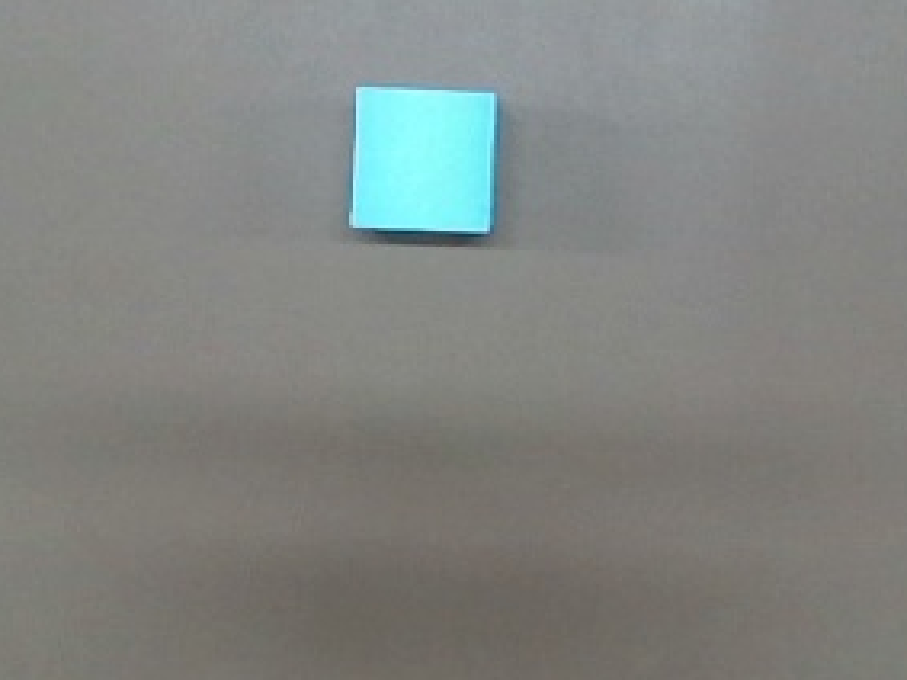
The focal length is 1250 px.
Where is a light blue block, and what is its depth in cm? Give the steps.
Location: (424, 155)
Endpoints: (420, 234), (427, 89)
Size in pixels = sqrt((427 - 420)^2 + (234 - 89)^2) = 145 px
Real size: about 6.3 cm
Depth = focal length * real size / size in pixels = 1250 * 6.3 / 145 = 54.3 cm
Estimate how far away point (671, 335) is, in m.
0.60
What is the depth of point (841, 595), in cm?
61.7
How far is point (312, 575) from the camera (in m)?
0.63
